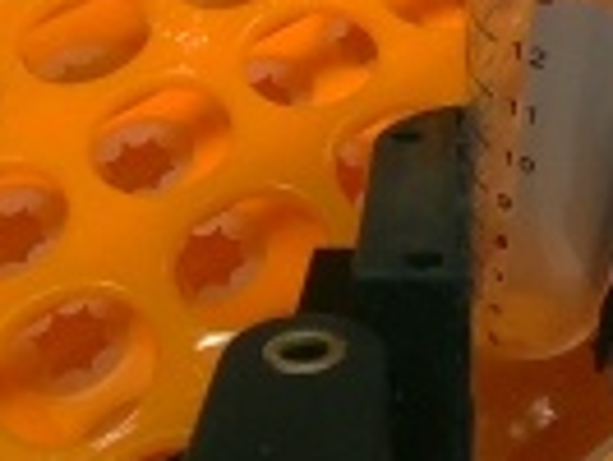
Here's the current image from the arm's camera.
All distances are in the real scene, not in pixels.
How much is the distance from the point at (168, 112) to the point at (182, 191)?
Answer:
1.4 centimetres
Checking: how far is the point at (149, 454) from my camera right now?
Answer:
10.9 centimetres
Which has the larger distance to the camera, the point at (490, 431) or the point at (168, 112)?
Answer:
the point at (168, 112)
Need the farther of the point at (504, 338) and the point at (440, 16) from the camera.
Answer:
the point at (440, 16)
